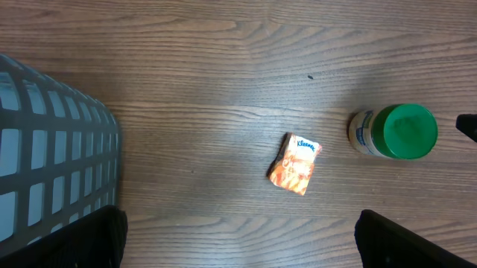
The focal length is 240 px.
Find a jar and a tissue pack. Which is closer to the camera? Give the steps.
Jar: at (395, 132), depth ≈ 27.6 cm
Tissue pack: at (296, 164), depth ≈ 32.4 cm
Comparison: 27.6 < 32.4
Closer: jar
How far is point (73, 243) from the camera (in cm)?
7.0
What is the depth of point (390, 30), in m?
0.361
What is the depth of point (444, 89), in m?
0.365
